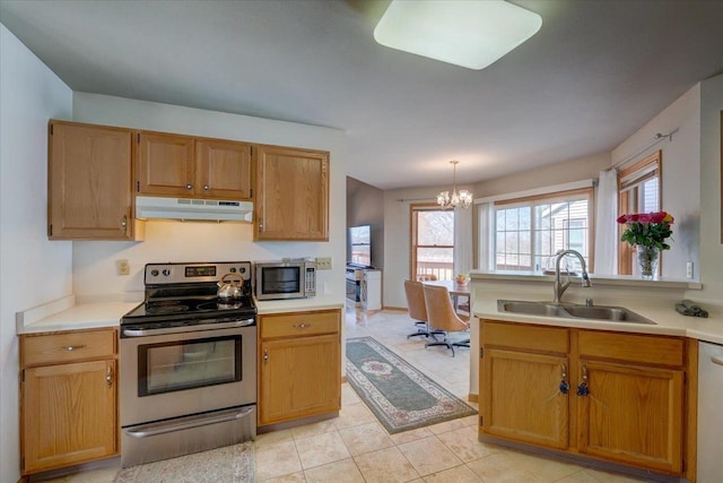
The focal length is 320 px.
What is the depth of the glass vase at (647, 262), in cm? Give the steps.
Endpoints: (647, 246), (647, 279)
True size ~ 24.3 cm
Size in the image = 279 - 246 = 33 px
Depth = focal length * true size / size in the image = 320 * 24.3 / 33 = 235.6 cm
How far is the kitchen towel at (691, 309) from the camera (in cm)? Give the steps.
Endpoints: (674, 308), (708, 312)
True size ~ 21.6 cm
Size in the image = sqrt((708 - 674)**2 + (312 - 308)**2) = 34 px
Depth = focal length * true size / size in the image = 320 * 21.6 / 34 = 203.3 cm
